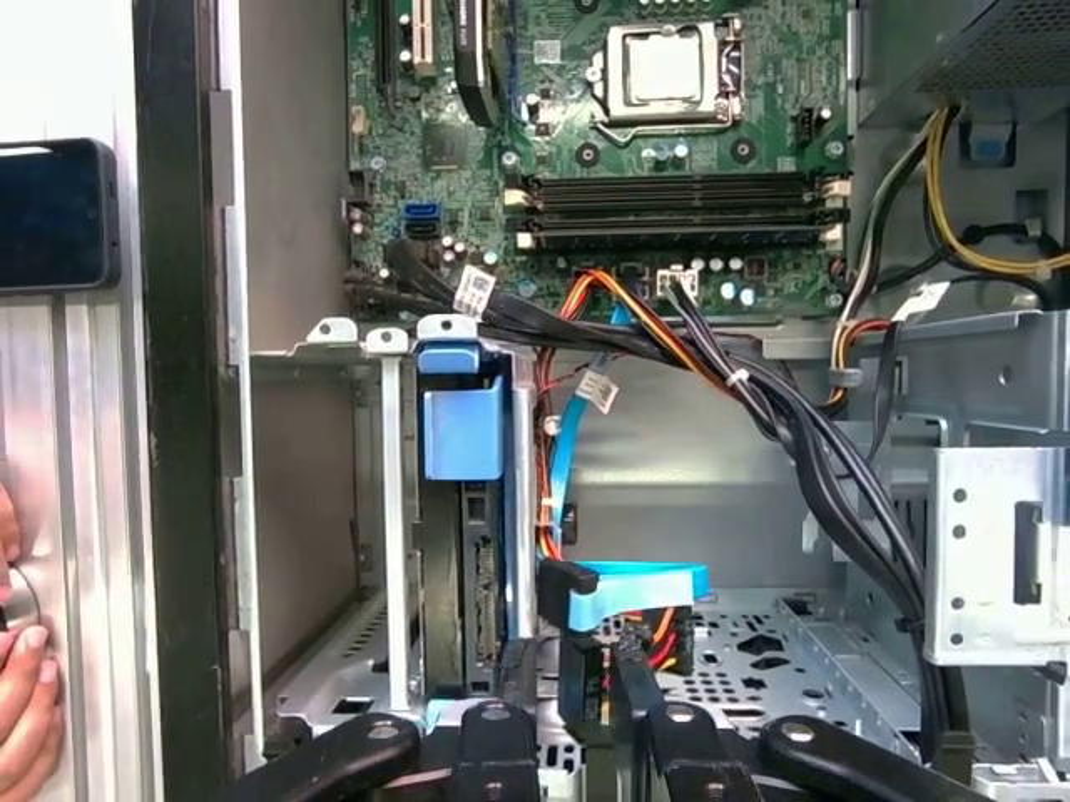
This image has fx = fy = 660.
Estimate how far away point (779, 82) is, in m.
0.316
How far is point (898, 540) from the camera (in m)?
0.221
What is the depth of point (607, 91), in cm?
31.8
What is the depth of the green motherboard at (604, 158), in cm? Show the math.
Real size ≈ 24.4 cm
Endpoints: (350, 158), (848, 158)
Apparent size = 848 - 350 = 498 px
Depth = focal length * real size / apparent size = 660 * 24.4 / 498 = 32.3 cm
